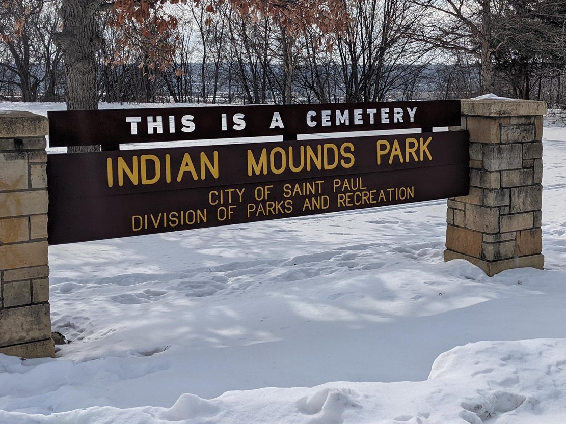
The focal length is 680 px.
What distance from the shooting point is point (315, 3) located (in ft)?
30.9

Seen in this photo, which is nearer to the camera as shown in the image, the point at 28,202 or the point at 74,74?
the point at 28,202

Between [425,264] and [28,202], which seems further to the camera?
[425,264]

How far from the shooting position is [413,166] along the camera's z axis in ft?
19.8

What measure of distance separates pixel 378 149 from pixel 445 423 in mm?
3303

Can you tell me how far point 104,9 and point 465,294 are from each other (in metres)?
6.68

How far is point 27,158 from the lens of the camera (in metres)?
4.29

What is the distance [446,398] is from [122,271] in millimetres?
4640

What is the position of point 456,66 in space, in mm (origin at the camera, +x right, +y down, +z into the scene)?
(7478, -6248, 28955)

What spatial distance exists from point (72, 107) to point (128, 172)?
5.03m

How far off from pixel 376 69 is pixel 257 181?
26.0m

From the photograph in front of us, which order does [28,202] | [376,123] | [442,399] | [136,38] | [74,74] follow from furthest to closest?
1. [136,38]
2. [74,74]
3. [376,123]
4. [28,202]
5. [442,399]

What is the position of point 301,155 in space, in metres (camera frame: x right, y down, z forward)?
(0.15, -0.45, 5.44)

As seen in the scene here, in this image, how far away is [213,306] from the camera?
563 centimetres

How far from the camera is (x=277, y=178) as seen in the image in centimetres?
536

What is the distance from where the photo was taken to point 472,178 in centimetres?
633

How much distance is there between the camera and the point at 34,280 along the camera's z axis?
4411 mm

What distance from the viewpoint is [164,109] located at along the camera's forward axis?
189 inches

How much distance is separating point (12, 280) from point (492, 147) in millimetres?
4155

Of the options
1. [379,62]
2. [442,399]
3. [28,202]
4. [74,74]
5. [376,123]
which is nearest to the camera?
[442,399]

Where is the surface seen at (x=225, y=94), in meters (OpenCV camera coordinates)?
(-3.42, -7.00, 40.32)

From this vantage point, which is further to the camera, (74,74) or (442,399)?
(74,74)

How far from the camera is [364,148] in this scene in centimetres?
574
